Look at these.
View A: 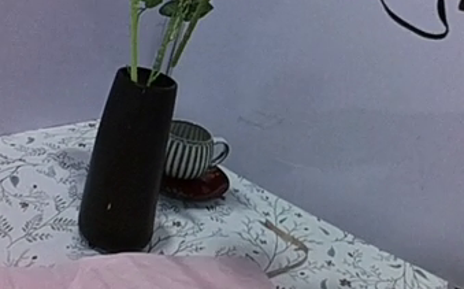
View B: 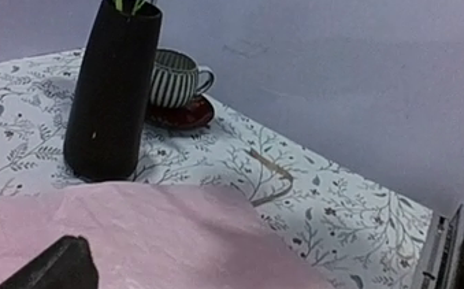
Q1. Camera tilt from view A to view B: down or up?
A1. down

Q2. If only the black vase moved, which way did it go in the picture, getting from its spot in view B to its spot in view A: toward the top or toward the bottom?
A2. toward the bottom

